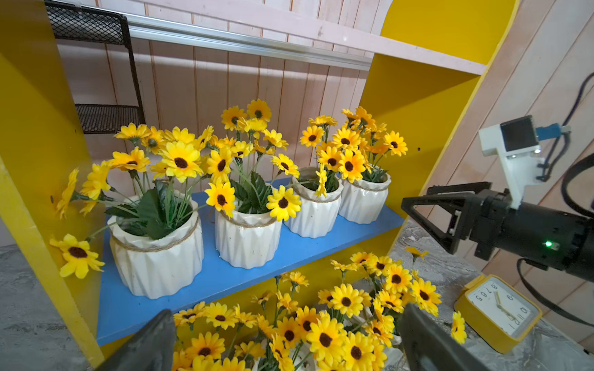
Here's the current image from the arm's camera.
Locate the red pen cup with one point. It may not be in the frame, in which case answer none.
none
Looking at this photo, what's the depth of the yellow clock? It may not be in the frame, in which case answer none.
roughly 46.3cm
